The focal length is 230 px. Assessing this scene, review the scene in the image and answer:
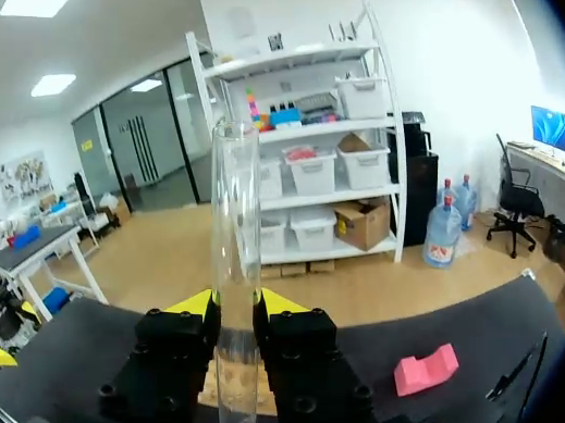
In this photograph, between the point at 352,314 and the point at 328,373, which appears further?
the point at 352,314

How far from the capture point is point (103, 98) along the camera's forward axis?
2.800 metres

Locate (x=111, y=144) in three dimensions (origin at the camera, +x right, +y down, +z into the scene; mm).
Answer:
(-3056, -1252, 3210)

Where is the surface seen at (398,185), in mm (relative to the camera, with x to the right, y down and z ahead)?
(748, -159, 1328)

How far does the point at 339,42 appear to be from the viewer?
1.049 metres

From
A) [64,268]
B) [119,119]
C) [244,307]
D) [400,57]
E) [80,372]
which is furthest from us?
[119,119]

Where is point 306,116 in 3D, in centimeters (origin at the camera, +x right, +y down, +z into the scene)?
(16.3, -58.0, 133.8)

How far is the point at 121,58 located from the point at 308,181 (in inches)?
132.39

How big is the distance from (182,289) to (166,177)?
2.407m

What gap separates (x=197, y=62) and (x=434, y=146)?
1.934m

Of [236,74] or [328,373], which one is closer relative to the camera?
[328,373]

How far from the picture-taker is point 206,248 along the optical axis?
2230mm

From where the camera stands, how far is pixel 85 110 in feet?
9.490

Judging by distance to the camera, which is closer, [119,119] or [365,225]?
[365,225]

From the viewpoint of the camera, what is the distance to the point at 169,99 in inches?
112.10

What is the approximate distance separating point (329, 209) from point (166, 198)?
300.1 centimetres

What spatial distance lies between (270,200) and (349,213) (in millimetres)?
515

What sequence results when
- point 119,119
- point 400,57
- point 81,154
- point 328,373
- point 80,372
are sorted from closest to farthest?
point 328,373, point 80,372, point 400,57, point 119,119, point 81,154

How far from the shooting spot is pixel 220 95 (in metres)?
1.557

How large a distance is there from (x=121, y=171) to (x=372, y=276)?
4210 mm

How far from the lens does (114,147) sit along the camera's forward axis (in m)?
3.226

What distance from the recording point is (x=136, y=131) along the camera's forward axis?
10.154ft

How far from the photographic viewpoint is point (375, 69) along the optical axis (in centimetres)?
122.7
